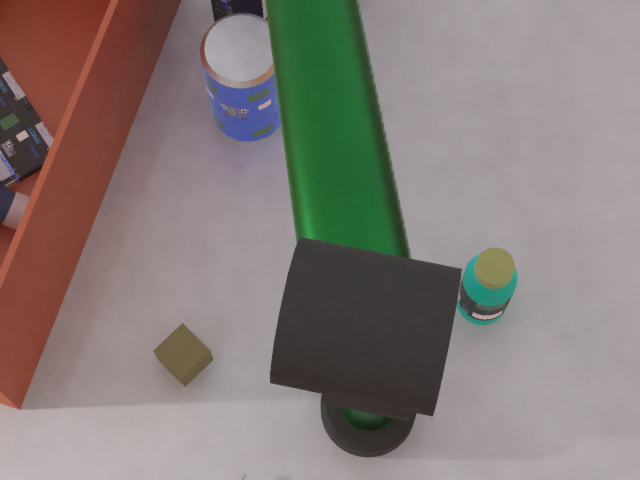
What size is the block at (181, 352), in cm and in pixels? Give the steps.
Actual span: about 3.9 cm
Opposite edges: (166, 338), (200, 371)
Span in the image = sqrt((200 - 166)^2 + (371 - 338)^2) = 47 px
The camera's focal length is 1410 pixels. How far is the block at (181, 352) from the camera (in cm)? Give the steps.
Depth = focal length * actual span / span in the image = 1410 * 3.9 / 47 = 117.0 cm
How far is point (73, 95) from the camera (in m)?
1.056
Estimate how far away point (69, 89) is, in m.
1.239
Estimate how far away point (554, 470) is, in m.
1.137
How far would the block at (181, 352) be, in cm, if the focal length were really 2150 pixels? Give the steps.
Depth = focal length * actual span / span in the image = 2150 * 3.9 / 47 = 178.4 cm
